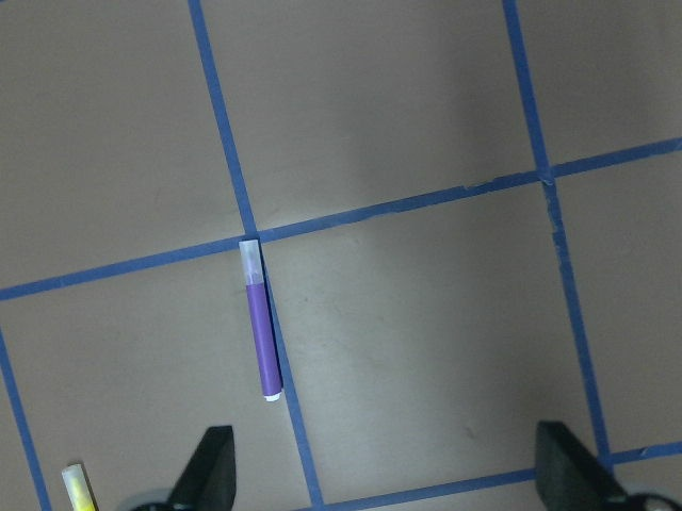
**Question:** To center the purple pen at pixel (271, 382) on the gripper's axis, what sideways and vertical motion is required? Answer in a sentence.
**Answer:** Move the gripper 7.4 centimetres to the left and 7.3 centimetres down.

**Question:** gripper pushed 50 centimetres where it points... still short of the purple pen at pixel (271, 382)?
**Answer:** No

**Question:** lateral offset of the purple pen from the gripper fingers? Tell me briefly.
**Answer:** 7.4 centimetres to the left, roughly.

